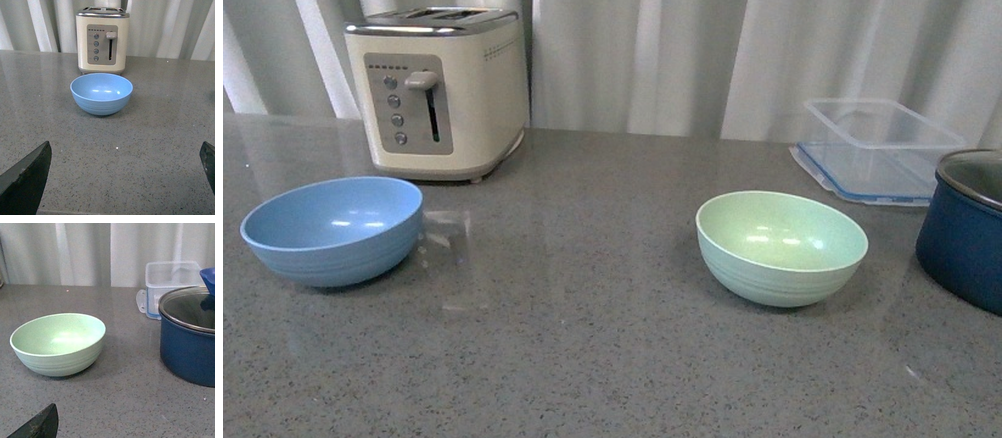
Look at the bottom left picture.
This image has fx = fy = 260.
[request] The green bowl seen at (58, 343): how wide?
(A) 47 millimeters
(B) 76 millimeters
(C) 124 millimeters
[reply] (C)
